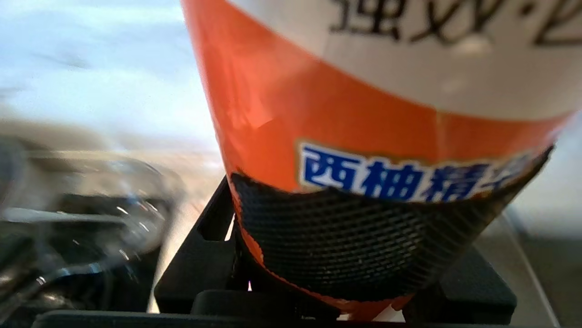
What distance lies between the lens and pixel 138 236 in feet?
1.414

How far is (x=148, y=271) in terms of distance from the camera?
0.411m

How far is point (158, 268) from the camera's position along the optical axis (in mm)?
415

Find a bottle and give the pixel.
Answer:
(363, 118)

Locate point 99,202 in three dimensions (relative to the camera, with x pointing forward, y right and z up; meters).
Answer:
(0.458, -0.303, -0.055)

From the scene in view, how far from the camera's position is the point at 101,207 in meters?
0.454

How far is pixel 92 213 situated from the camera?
0.447 m

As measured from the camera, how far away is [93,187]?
472 millimetres

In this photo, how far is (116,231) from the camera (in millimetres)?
436

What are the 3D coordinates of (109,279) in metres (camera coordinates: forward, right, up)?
(0.401, -0.251, -0.154)

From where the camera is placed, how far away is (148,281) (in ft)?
1.324

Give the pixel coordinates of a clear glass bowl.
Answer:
[91,205]
